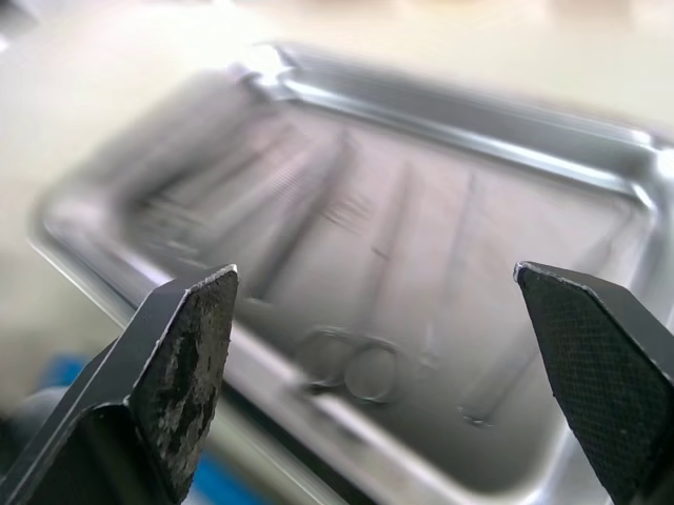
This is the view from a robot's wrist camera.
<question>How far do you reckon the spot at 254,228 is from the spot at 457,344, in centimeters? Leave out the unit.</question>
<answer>13.1</answer>
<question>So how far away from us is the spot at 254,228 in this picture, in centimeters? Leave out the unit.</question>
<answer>24.2</answer>
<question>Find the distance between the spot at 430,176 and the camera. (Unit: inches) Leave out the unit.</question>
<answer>9.7</answer>
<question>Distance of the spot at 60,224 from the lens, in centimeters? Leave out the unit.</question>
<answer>26.8</answer>
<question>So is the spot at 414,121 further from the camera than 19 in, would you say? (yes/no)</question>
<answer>no</answer>
